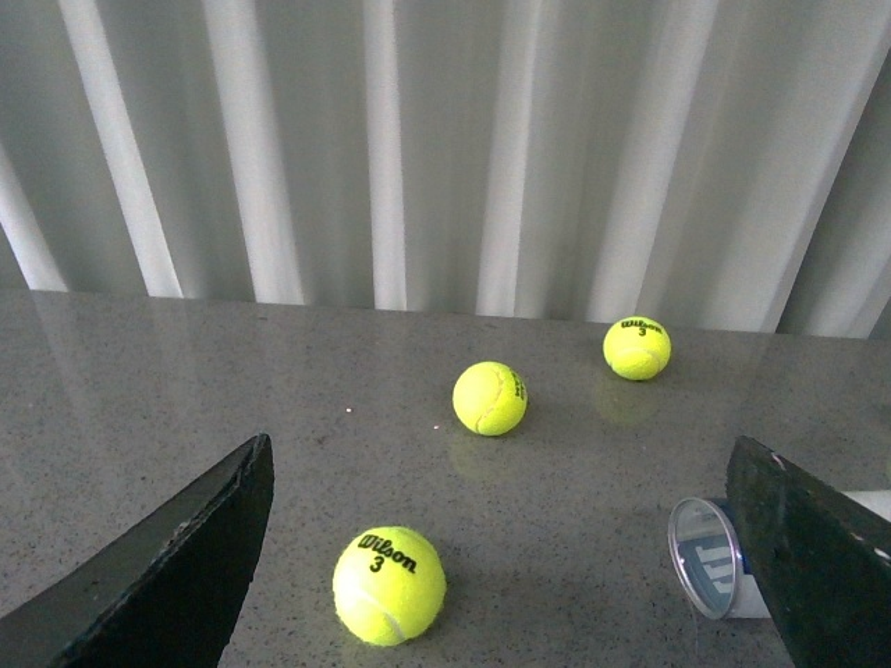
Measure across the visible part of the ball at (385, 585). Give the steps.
Physical span ≈ 6.7 cm
Endpoints: (333, 585), (446, 585)
Apparent span = 446 - 333 = 113 px
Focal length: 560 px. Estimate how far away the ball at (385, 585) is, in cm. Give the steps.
Depth = focal length × physical span / apparent span = 560 × 6.7 / 113 = 33.2 cm
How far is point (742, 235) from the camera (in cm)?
65.7
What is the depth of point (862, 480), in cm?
49.2
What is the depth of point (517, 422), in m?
0.50
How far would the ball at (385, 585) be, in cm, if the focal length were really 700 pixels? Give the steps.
Depth = focal length × physical span / apparent span = 700 × 6.7 / 113 = 41.5 cm
